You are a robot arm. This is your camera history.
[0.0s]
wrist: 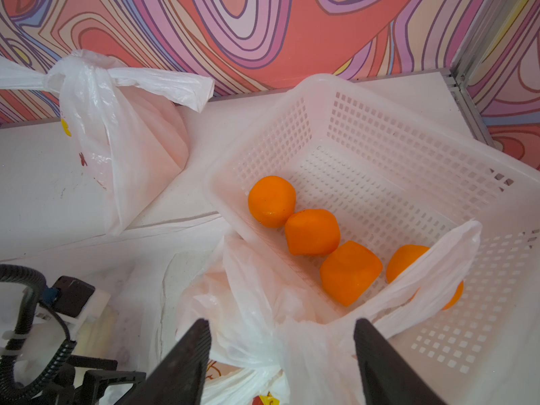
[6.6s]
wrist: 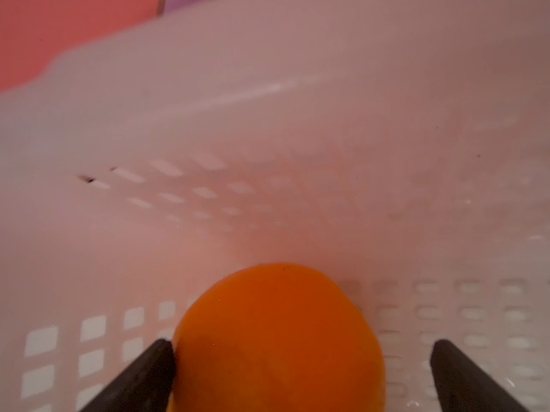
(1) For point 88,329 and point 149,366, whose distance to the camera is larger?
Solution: Point 88,329.
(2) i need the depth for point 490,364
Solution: 0.107 m.
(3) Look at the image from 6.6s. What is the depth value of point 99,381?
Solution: 0.112 m.
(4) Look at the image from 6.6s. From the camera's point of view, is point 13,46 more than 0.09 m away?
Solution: Yes.
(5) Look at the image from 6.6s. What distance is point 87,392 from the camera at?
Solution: 0.109 m.
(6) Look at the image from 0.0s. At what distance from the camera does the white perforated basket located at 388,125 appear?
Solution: 0.325 m.
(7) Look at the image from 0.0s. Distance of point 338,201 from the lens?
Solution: 0.375 m.
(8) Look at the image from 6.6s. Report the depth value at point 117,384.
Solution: 0.078 m.
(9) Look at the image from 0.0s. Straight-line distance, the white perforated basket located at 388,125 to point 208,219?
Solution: 0.324 m.
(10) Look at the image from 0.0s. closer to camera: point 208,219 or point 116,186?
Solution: Point 116,186.
